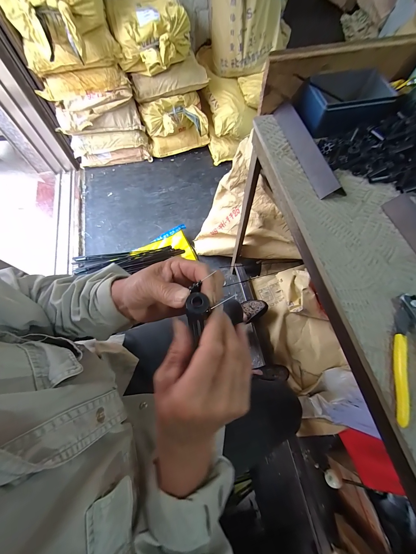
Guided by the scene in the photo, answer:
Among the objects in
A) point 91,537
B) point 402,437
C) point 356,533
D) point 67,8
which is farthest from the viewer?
point 67,8

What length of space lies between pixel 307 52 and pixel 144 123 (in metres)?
1.280

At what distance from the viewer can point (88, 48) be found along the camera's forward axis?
1.059 m

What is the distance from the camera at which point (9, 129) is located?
4.312 ft

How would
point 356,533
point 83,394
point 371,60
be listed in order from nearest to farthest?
point 83,394 → point 371,60 → point 356,533

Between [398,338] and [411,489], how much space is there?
0.587 feet

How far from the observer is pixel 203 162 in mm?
1583

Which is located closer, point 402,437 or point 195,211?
point 402,437

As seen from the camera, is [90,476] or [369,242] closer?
[90,476]

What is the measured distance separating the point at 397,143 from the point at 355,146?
83 millimetres

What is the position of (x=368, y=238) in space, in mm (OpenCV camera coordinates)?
(261, -63, 358)

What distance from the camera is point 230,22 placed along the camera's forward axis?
1.208 m

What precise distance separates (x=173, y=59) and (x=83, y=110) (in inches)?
22.29

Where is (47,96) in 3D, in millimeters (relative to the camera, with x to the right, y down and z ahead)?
(-874, -984, 1201)

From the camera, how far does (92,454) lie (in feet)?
0.653

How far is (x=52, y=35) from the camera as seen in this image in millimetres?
1009

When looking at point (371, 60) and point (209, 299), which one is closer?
point (209, 299)

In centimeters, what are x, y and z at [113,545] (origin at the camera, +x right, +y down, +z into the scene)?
(-7.6, 21.4, 17.6)

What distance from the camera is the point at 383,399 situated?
27.1cm

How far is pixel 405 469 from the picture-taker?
0.873ft

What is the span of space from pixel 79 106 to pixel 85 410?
1604 millimetres

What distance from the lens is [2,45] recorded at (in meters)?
1.045

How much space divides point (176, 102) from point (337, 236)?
1.485 m
